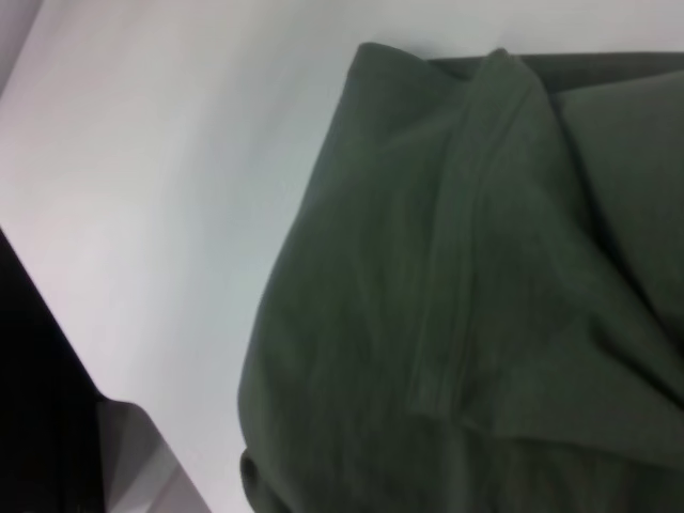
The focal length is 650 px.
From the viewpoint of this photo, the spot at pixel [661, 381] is 234 millimeters away.
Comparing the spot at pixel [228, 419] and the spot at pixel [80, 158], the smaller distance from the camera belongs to the spot at pixel [228, 419].
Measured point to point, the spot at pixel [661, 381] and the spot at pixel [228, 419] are 238 millimeters apart.
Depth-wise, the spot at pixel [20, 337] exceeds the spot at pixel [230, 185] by 292 millimeters.
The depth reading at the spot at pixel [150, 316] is 452 millimeters.
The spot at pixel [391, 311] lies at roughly 307 millimeters from the camera.
